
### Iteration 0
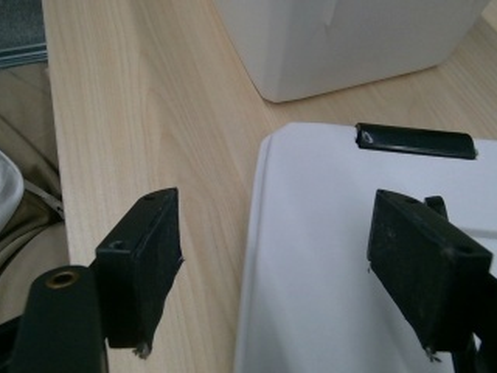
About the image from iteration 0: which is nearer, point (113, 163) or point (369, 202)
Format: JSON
{"answer": "point (369, 202)"}
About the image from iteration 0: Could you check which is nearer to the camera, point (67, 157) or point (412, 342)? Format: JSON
{"answer": "point (412, 342)"}

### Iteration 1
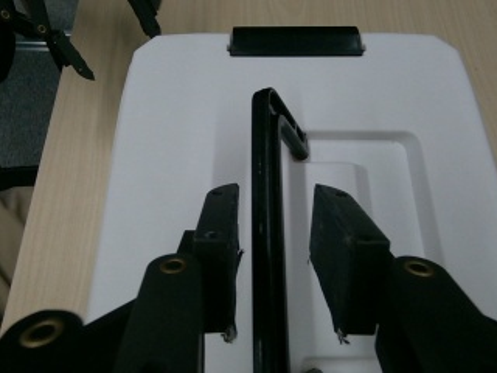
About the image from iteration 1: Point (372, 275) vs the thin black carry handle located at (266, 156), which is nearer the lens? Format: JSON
{"answer": "point (372, 275)"}
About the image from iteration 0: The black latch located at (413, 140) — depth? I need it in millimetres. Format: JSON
{"answer_mm": 196}

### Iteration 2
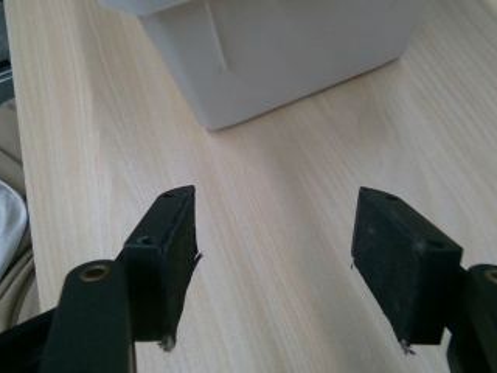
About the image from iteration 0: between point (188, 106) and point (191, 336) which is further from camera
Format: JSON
{"answer": "point (188, 106)"}
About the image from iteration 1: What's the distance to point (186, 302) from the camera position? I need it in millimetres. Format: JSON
{"answer_mm": 58}
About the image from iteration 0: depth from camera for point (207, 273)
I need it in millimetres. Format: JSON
{"answer_mm": 186}
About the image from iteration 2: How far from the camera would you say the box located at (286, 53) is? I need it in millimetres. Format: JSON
{"answer_mm": 190}
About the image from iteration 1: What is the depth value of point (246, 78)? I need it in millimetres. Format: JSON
{"answer_mm": 178}
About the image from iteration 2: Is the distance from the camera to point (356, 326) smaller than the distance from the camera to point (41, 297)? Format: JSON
{"answer": true}
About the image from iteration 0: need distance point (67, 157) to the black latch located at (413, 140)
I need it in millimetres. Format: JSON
{"answer_mm": 215}
